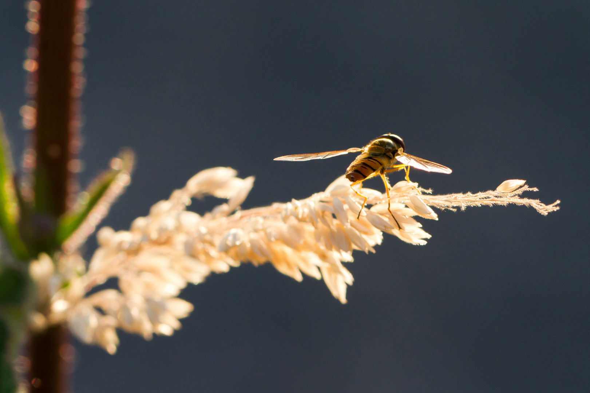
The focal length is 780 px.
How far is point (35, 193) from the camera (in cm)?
7.1
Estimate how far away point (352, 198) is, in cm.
6.9
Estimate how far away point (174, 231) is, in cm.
7.5
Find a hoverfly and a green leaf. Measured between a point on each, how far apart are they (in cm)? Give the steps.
Hoverfly: at (375, 164), depth ≈ 7.7 cm
Green leaf: at (95, 196), depth ≈ 6.9 cm
Offset in the image plane ≈ 2.6 cm
Depth offset = 7.7 - 6.9 = 0.8 cm
Straight-line distance = √(offset in the image plane² + depth offset²) = √(2.6² + 0.8²) = 2.7 cm
